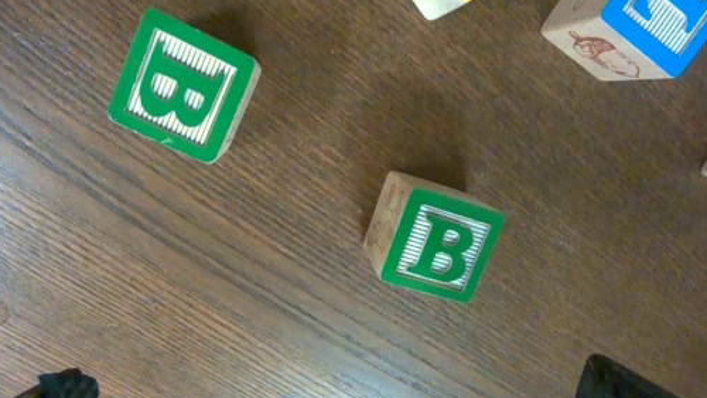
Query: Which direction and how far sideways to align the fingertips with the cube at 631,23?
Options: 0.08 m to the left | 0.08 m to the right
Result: 0.08 m to the right
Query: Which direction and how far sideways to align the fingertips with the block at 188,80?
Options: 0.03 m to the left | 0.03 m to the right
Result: 0.03 m to the left
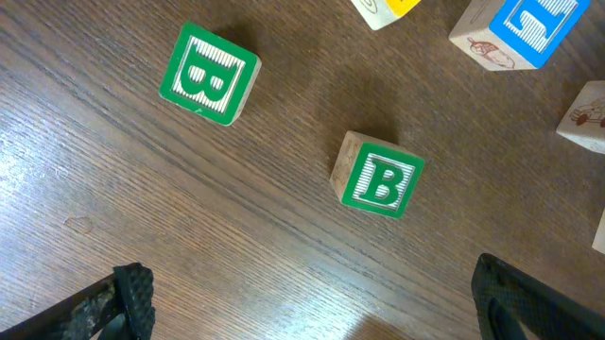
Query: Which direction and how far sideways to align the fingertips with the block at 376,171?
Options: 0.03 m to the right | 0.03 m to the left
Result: 0.03 m to the right
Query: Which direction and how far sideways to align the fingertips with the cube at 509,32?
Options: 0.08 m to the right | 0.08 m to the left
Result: 0.08 m to the right
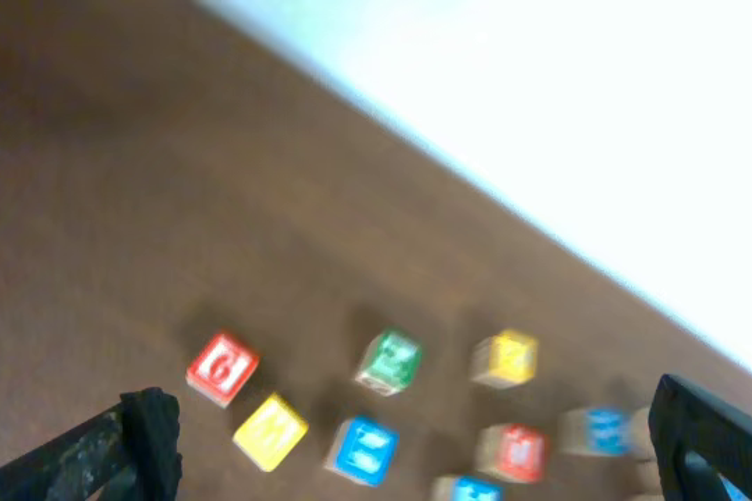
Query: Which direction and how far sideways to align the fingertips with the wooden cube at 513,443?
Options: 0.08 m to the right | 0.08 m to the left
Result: 0.08 m to the right
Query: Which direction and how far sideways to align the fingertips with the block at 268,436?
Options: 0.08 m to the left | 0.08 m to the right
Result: 0.08 m to the left
